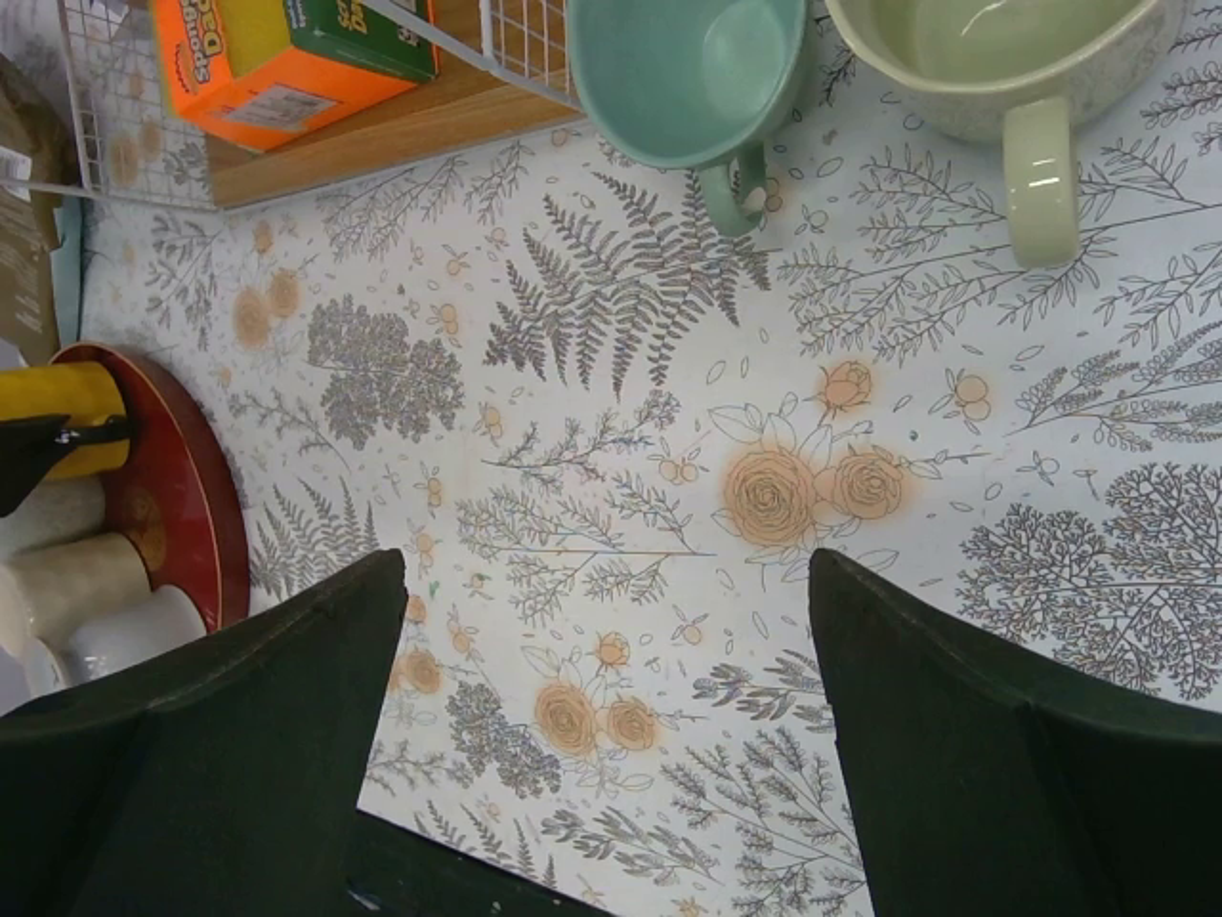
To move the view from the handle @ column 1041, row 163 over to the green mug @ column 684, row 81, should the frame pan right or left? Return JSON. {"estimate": "left"}
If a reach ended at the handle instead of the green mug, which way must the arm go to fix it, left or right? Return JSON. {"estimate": "left"}
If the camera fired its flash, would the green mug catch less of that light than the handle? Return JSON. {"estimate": "yes"}
